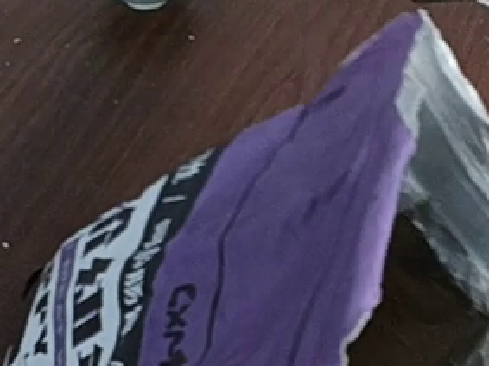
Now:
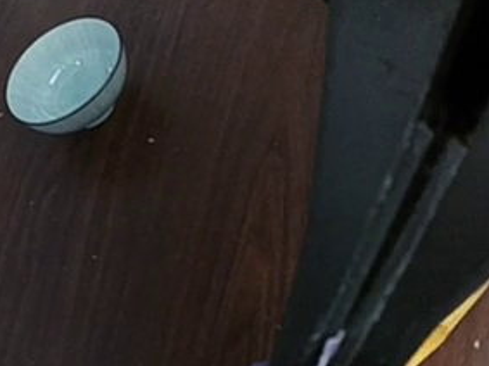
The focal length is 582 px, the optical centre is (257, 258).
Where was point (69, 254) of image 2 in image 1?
[93, 94]
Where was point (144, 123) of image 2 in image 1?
[188, 23]
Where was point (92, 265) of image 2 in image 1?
[112, 107]
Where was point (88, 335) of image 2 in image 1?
[92, 159]
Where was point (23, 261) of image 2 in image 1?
[46, 86]
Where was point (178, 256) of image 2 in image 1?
[192, 125]
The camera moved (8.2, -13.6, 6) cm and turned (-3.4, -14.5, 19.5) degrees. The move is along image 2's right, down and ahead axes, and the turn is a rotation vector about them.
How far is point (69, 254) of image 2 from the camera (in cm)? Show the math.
Match in image 1: (93, 94)
Lens distortion: too large to triangulate
Estimated depth ≈ 44.7 cm
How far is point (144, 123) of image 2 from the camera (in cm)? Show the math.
Match in image 1: (188, 23)
Lens distortion: too large to triangulate
Estimated depth ≈ 47.6 cm
